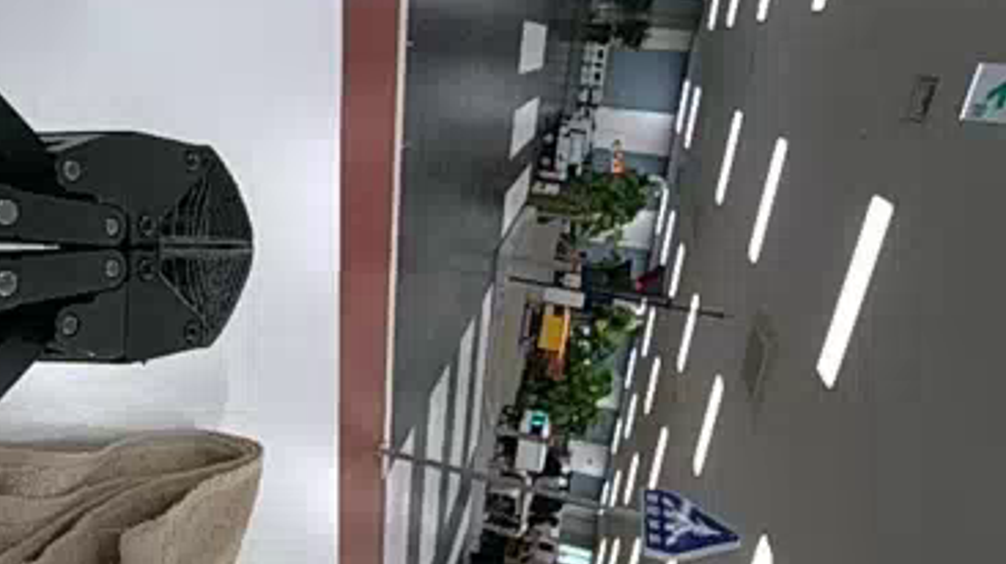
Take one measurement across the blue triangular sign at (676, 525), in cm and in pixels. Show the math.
True span ≈ 43.1 cm
Edge pixels: (645, 525), (725, 525)
Apparent span = 725 − 645 = 80 px
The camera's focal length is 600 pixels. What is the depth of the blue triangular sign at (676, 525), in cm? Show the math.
Distance = focal length × true span ÷ apparent span = 600 × 43.1 ÷ 80 = 323.2 cm
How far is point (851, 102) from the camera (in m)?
4.32
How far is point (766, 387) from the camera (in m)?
5.15
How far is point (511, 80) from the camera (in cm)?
603.3
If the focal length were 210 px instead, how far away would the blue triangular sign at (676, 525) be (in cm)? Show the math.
Distance = focal length × true span ÷ apparent span = 210 × 43.1 ÷ 80 = 113.1 cm
